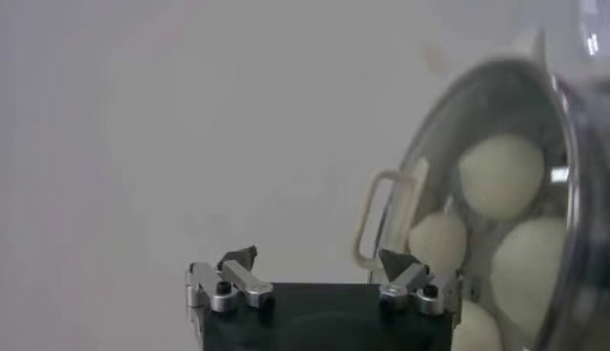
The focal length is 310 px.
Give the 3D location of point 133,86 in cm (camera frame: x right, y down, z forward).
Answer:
(-32.8, -17.2, 59.2)

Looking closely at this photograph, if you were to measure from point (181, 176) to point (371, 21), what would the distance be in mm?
487

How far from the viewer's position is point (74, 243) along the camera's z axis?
57.1 cm

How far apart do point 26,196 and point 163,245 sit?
0.266 meters

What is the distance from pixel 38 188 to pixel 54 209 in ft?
0.160

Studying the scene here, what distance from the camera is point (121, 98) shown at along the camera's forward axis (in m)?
0.585

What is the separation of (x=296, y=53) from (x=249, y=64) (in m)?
0.097

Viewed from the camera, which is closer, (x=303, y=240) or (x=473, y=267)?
(x=473, y=267)

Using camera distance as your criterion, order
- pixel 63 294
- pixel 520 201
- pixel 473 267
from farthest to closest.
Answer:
pixel 63 294 → pixel 473 267 → pixel 520 201

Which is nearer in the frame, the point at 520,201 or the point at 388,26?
the point at 520,201

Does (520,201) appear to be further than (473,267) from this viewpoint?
No

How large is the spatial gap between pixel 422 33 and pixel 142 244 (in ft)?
2.260

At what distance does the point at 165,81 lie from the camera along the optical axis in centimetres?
60.1

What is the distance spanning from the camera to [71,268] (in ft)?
1.861

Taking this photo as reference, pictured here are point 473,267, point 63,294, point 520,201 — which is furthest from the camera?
point 63,294

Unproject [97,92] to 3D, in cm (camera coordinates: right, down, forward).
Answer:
(-39.0, -15.6, 57.9)

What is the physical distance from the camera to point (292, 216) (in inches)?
23.97

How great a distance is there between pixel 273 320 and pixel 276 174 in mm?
471

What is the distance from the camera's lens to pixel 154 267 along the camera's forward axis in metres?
0.579

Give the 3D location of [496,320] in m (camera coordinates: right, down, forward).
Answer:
(0.160, 0.121, 0.262)

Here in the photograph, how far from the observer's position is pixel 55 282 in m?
0.564

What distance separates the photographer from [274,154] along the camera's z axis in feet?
1.982

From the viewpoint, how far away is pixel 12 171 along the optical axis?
568 millimetres
